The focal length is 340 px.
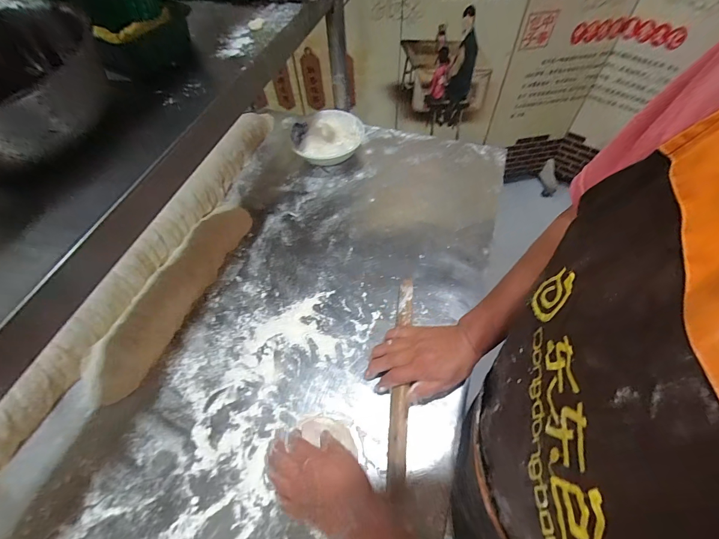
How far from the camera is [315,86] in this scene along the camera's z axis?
1.234 meters

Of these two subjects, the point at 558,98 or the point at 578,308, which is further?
the point at 558,98

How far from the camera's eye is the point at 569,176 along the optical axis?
157.9 centimetres

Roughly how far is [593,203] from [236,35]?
1.504ft

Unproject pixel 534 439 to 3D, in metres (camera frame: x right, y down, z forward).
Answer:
(0.120, 0.116, 0.231)

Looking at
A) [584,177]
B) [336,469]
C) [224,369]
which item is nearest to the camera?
[584,177]

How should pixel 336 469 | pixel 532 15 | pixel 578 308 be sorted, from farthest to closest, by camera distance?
pixel 532 15 → pixel 336 469 → pixel 578 308

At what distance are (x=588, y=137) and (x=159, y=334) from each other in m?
1.664

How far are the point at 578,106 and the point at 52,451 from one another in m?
1.721

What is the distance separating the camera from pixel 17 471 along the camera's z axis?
0.433 meters

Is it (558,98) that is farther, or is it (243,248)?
(558,98)

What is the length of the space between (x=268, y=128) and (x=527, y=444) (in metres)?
0.781

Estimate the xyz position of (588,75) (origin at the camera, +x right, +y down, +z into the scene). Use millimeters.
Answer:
(787, -668, 1164)

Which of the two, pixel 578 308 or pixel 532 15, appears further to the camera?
pixel 532 15

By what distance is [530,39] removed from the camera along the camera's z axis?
1.037 meters

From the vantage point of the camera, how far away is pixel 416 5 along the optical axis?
3.203 feet

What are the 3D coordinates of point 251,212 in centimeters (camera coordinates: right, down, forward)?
(-21.5, -11.4, 67.5)

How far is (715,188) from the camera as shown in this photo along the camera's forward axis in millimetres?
171

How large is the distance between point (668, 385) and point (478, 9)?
112.5 centimetres

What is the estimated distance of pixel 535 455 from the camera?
0.224 meters

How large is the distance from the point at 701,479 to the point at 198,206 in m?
0.717

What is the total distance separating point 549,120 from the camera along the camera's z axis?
1350mm

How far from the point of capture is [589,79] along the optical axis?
3.860ft
